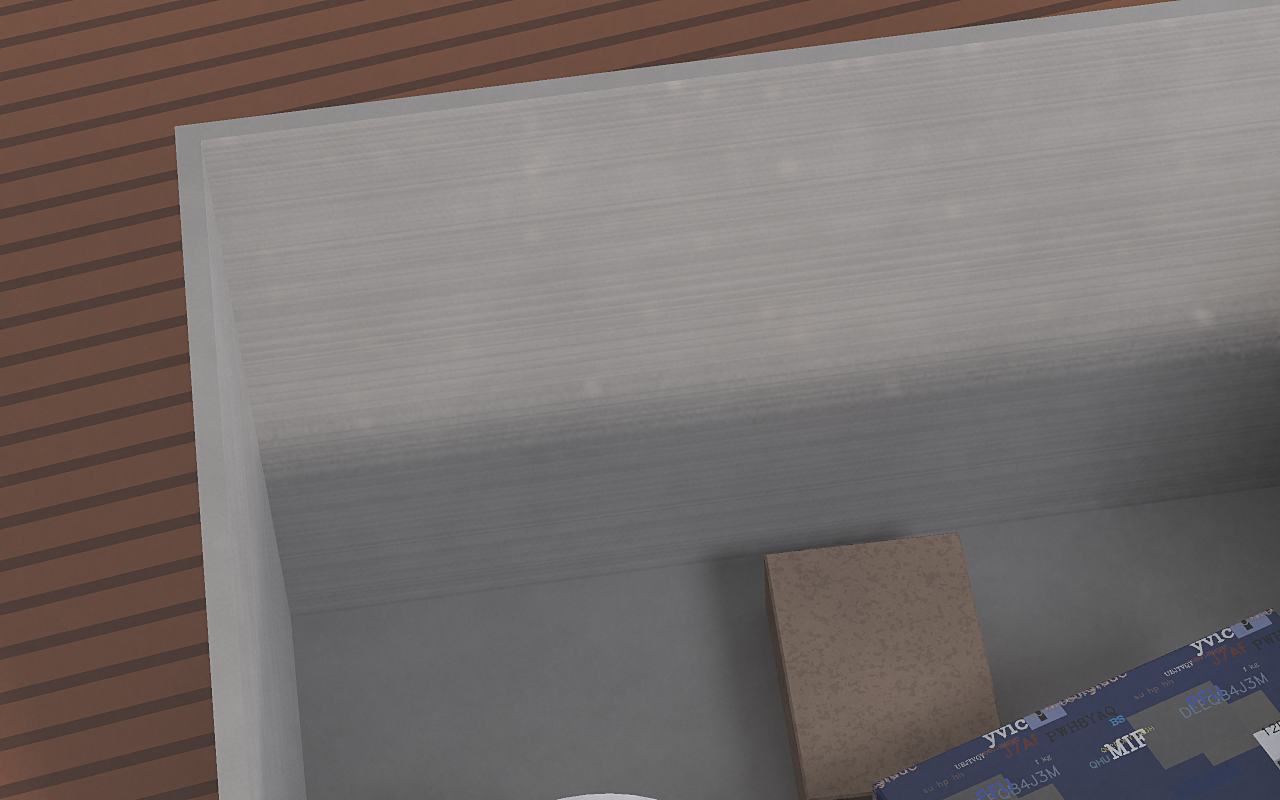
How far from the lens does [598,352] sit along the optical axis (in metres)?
1.12

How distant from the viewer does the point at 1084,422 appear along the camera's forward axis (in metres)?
1.18

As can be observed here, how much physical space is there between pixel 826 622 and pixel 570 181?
0.578 feet

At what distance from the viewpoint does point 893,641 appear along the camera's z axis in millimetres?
1141

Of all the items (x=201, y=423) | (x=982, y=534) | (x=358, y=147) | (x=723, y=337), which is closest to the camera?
(x=201, y=423)

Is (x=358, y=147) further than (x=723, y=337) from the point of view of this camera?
No

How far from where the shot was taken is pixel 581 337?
43.96 inches

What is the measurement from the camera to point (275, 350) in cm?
110.3

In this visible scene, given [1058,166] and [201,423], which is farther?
[1058,166]

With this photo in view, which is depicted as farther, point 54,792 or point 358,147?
point 54,792

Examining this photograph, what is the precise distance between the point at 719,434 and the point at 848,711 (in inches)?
3.96

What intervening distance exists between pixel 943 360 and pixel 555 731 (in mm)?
172

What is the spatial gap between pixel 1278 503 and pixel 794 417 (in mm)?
175

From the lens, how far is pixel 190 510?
1234 mm

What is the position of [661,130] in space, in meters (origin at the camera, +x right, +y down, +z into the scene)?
(0.006, -0.079, 1.057)

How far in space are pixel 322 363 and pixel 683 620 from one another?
16.0cm

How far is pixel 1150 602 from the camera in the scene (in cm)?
118.3

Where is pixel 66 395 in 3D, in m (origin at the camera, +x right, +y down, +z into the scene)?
(-0.202, -0.002, 1.273)

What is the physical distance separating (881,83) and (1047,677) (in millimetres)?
220

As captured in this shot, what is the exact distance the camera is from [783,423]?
1.16 m

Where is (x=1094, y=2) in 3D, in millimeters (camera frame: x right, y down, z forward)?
(175, -153, 1388)

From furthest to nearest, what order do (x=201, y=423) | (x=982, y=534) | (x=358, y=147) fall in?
(x=982, y=534)
(x=358, y=147)
(x=201, y=423)

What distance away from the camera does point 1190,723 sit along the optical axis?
1.06 meters
